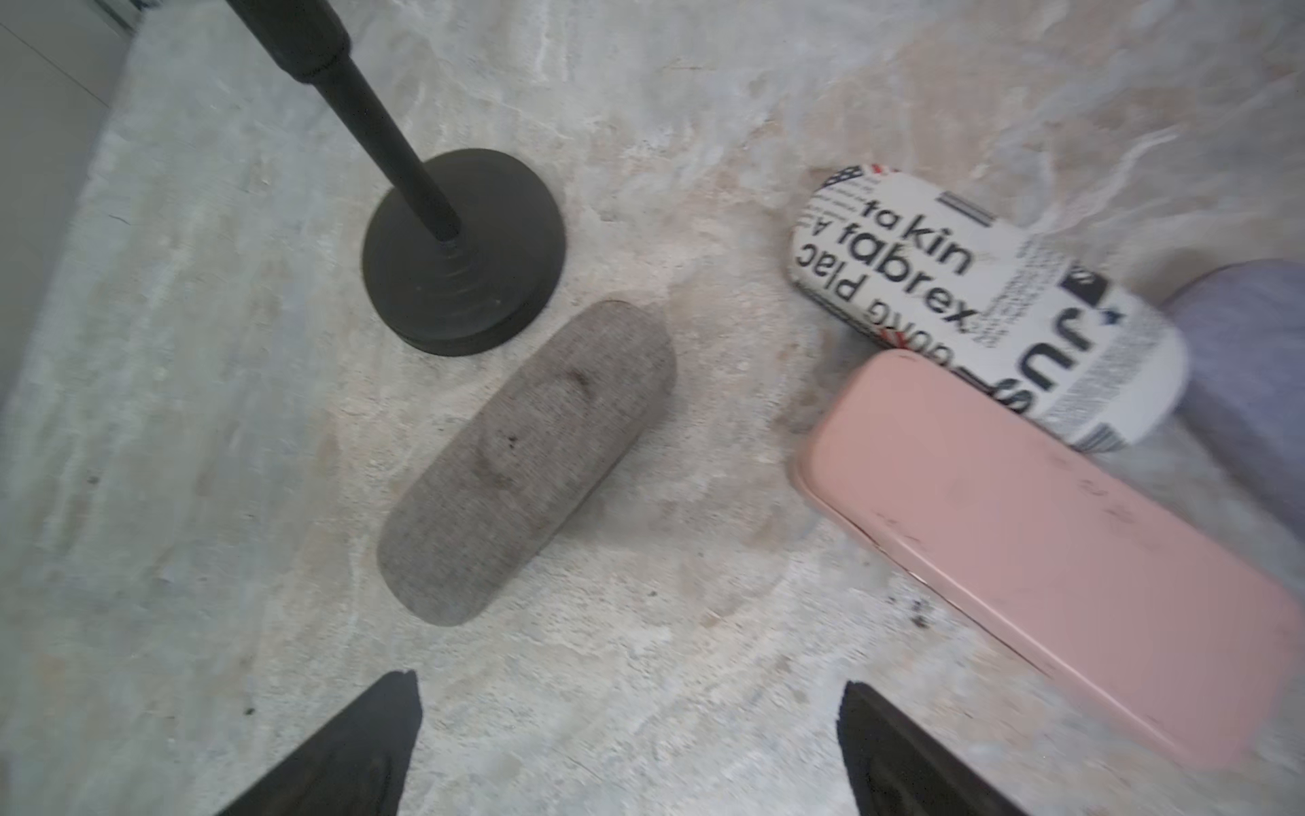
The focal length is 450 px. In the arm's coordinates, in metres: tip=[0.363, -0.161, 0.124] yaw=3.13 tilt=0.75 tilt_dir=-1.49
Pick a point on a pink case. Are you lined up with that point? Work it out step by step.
Pink case: pixel (1121, 602)
Going straight down, the gripper lands at: (656, 622)
Gap right in the image ≈ 0.165 m
Gap up in the image ≈ 0.010 m
Image right, in the arm's axes = (cos(yaw), sin(yaw)) = (cos(3.13), sin(3.13)) = (-1.000, 0.012)
Image up, in the arm's axes = (-sin(yaw), cos(yaw)) = (-0.012, -1.000)
Move = gap right · image right + gap up · image up = 0.165 · (-1.000, 0.012) + 0.010 · (-0.012, -1.000) = (-0.165, -0.008) m
New position = tip + move = (0.363, -0.161) + (-0.165, -0.008) = (0.198, -0.169) m
Length of the move = √((-0.165)² + (-0.008)²) = 0.165 m
Lined up (within 0.02 m)? 0.165 ≥ 0.02, so no
